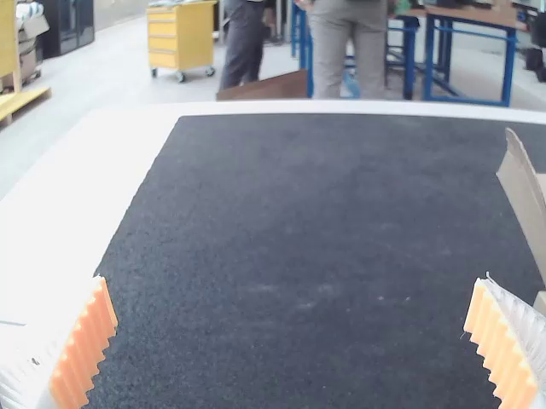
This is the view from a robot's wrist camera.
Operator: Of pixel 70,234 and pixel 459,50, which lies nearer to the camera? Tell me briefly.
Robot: The nearer one is pixel 70,234.
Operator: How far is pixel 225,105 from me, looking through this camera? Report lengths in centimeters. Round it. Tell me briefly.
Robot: 101 cm or so.
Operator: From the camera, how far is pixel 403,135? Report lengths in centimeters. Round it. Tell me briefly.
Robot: It's 85 cm away.
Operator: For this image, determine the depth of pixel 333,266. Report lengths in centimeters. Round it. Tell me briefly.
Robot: I'd estimate 47 cm.
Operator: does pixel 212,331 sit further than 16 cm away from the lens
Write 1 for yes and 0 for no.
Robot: 1
